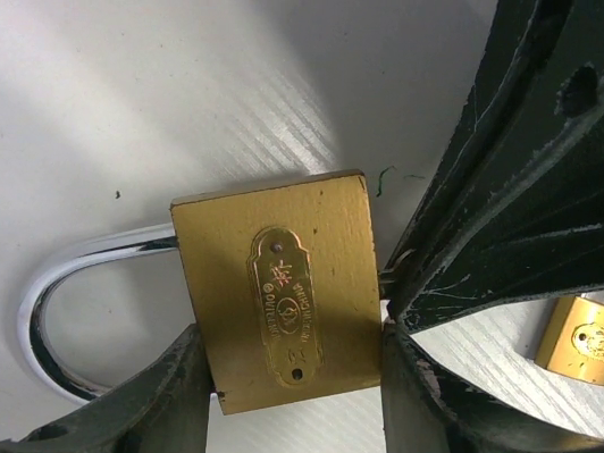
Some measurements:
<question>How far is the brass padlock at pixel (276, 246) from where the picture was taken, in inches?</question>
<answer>5.0 in.</answer>
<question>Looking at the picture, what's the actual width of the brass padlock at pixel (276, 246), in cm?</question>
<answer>5.0 cm.</answer>
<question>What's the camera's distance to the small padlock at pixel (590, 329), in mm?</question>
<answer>187 mm.</answer>
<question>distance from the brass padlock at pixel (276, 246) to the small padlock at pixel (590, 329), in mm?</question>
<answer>134 mm.</answer>
